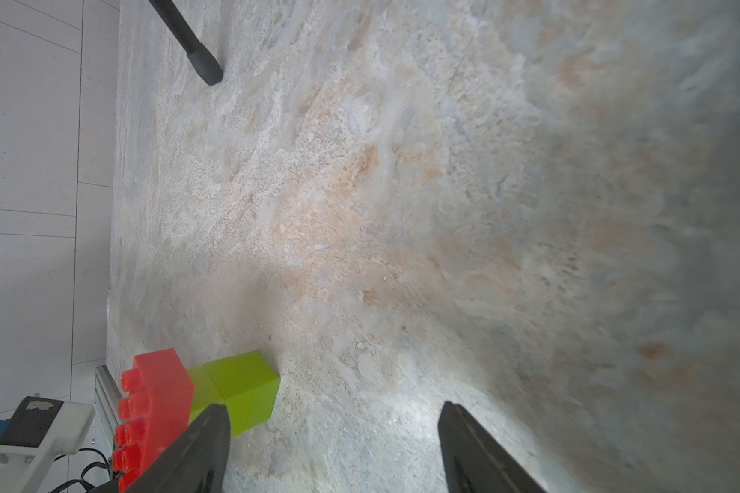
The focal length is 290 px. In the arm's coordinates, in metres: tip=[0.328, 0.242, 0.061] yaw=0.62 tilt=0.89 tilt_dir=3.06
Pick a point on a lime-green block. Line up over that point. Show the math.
Lime-green block: pixel (231, 383)
Where the gripper would land: (404, 377)
Offset right in the picture ≈ -0.101 m
Offset up in the picture ≈ -0.020 m
Picture right, in the arm's axes = (cos(yaw), sin(yaw)) = (cos(0.62), sin(0.62)) = (0.814, 0.581)
Picture up, in the arm's axes = (-sin(yaw), cos(yaw)) = (-0.581, 0.814)
Move = offset right * picture right + offset up * picture up = -0.101 * (0.814, 0.581) + (-0.020) * (-0.581, 0.814) = (-0.071, -0.075) m
Goal = tip + move = (0.328, 0.242) + (-0.071, -0.075) = (0.257, 0.167) m
Distance to move = sqrt((-0.071)^2 + (-0.075)^2) = 0.103 m
Lined up before moving (within 0.02 m)? 0.103 >= 0.02, so no
